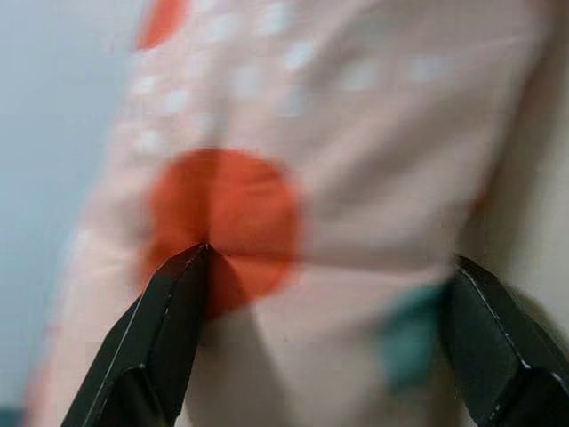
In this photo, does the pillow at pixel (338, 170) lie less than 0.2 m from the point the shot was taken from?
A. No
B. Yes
B.

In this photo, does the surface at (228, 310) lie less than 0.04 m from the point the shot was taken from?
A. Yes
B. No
B.

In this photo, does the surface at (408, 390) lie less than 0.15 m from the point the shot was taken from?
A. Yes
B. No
A.

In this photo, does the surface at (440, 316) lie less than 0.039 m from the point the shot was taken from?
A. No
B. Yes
A.

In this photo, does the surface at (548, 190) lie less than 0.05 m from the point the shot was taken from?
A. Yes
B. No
B.

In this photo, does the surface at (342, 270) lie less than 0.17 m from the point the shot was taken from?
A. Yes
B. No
A.

